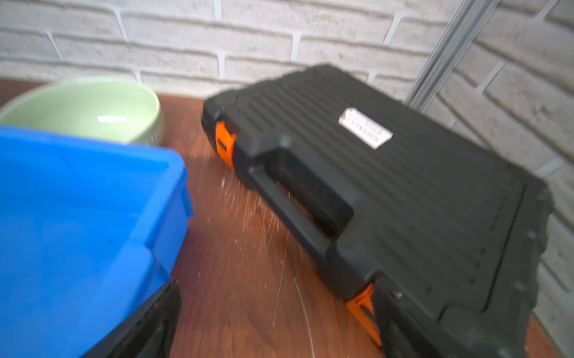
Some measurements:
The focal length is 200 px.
<question>If the end effector travels 6 centimeters straight along where it's pointed, does it stop short of the blue plastic bin near (x=96, y=210)? Answer in JSON.</question>
<answer>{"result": true}</answer>
<question>Must the end effector translate rightward to align with the blue plastic bin near (x=96, y=210)? Answer in JSON.</question>
<answer>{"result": false}</answer>
